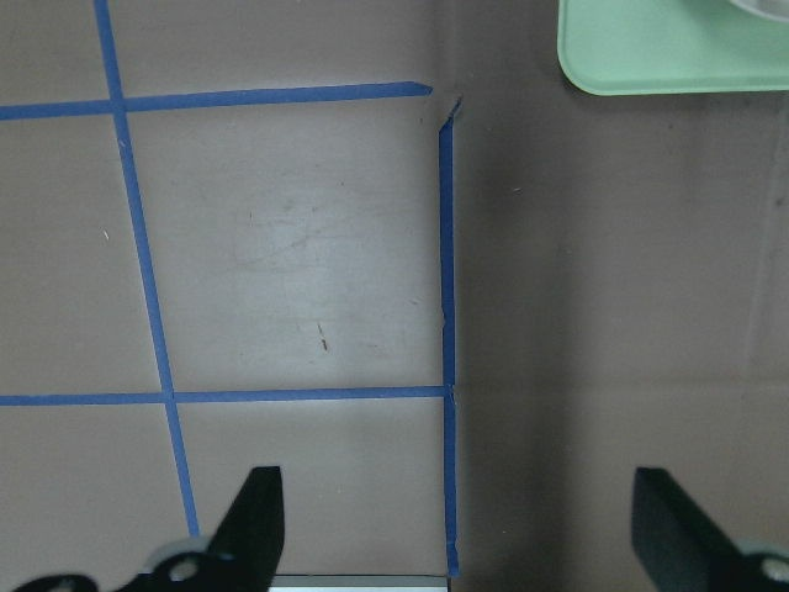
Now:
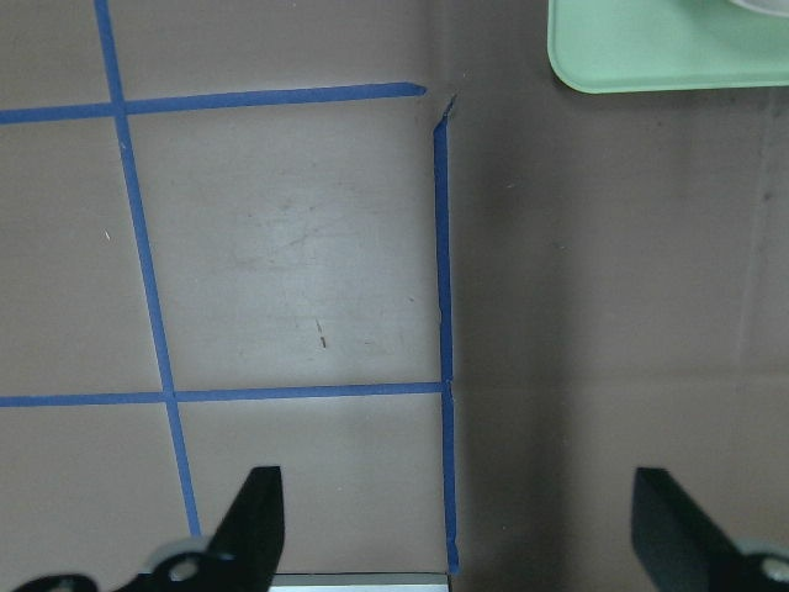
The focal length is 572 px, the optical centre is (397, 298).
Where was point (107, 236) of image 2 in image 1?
[106, 235]
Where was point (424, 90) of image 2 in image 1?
[430, 90]
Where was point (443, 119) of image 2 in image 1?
[448, 119]
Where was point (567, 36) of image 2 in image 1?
[577, 36]
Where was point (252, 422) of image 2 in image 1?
[252, 424]
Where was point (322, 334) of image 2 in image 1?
[323, 337]
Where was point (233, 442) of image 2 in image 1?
[233, 443]
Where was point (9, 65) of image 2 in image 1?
[5, 61]
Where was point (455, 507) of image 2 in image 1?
[456, 510]
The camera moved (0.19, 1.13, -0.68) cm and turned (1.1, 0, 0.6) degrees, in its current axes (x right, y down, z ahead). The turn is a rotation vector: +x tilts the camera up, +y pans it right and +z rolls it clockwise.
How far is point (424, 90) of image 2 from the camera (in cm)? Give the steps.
Match in image 1: (430, 90)
Lens distortion: small
With the camera's turn undone = (430, 90) rotated by (-1.1, 0, -0.6) degrees = (428, 102)
Parallax in y = 102 - 90 = 12 px
Pixels from centre = 102 - 298 = -196 px
Depth = (focal length * move down - pixels from centre * move ahead) / parallax = (572 * 1.13 - (-196) * (-0.68)) / 12 = (646.36 - 133.28) / 12 = 513.08 / 12 = 42.8 cm
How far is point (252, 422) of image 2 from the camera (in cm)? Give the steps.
Match in image 1: (252, 424)
Lens distortion: small
With the camera's turn undone = (252, 424) rotated by (-1.1, 0, -0.6) degrees = (253, 437)
Parallax in y = 437 - 422 = 15 px
Pixels from centre = 437 - 298 = 139 px
Depth = (focal length * move down - pixels from centre * move ahead) / parallax = (572 * 1.13 - 139 * (-0.68)) / 15 = (646.36 - (-94.52)) / 15 = 740.88 / 15 = 49.4 cm
